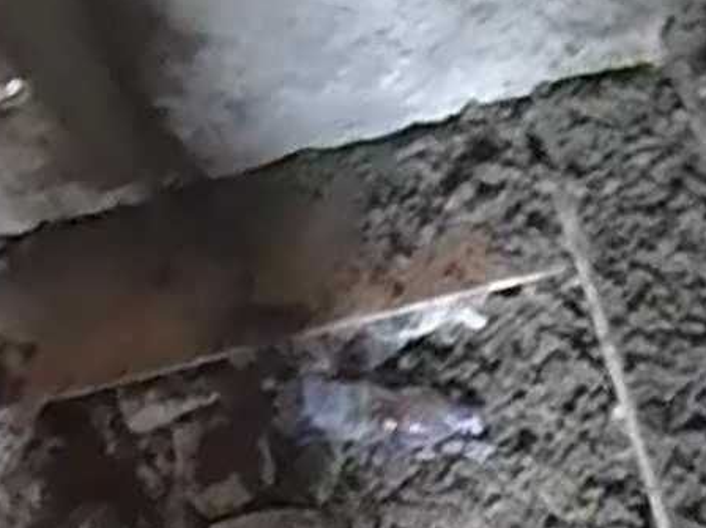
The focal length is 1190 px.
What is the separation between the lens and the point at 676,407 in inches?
49.75

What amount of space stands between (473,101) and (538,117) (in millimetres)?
84

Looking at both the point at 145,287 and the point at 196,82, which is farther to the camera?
the point at 145,287

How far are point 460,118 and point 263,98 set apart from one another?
0.253 metres

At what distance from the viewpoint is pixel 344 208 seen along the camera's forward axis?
1.433 meters

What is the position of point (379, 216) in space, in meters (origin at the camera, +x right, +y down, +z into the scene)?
(0.031, -0.056, 1.423)

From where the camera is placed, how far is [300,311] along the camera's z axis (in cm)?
139.6

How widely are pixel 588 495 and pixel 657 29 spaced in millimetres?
556

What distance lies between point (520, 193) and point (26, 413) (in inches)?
26.53

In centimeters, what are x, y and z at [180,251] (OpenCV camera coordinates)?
(-21.5, -1.6, 149.1)

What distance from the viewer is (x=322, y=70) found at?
4.386 ft

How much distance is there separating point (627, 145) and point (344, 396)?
0.449 meters

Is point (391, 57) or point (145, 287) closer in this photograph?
point (391, 57)

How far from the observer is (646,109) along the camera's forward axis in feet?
4.702

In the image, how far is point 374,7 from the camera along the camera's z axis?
4.075 feet

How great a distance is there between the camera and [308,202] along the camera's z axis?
4.750 feet

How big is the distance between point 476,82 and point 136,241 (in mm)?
469

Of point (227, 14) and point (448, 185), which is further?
point (448, 185)

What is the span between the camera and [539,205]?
1.403 metres

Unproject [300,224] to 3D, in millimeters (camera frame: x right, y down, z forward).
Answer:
(-64, -48, 1438)

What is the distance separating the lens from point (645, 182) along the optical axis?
1.393 meters
